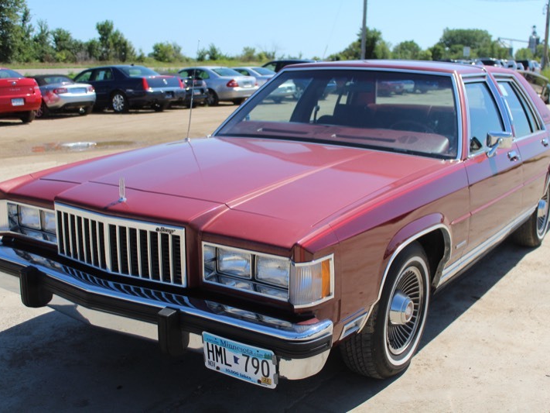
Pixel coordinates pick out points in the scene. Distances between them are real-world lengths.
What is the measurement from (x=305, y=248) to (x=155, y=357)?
159cm

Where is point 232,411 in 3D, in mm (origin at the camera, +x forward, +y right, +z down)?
(3151, -211, 1017)

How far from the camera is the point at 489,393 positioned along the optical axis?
3.36 meters

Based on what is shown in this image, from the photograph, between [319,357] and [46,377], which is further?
[46,377]

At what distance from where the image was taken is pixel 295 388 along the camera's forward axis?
3.41 metres

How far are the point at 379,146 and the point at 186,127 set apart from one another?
1180cm

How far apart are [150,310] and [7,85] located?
46.2ft

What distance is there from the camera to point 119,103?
19333 mm

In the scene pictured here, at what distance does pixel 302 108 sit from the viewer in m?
4.69

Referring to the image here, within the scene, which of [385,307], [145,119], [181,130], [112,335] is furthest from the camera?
[145,119]

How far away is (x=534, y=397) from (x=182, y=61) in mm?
57512

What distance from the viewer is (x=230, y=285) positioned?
9.27ft

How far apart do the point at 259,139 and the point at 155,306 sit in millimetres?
1840

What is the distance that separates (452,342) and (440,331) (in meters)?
0.19

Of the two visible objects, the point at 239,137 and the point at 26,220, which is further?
the point at 239,137

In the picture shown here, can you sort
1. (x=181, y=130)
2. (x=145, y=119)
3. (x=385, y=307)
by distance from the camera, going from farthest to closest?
(x=145, y=119) > (x=181, y=130) > (x=385, y=307)

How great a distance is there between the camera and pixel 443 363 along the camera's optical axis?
3695mm

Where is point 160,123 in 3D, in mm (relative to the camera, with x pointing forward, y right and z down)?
(16450, -2963, -2143)

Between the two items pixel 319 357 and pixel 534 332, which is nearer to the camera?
pixel 319 357

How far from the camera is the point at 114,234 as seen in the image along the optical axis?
307 centimetres

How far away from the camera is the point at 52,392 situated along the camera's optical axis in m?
3.34

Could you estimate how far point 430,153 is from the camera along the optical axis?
3.93 meters

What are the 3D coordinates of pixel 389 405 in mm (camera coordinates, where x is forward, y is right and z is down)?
(3232, 583, 1013)
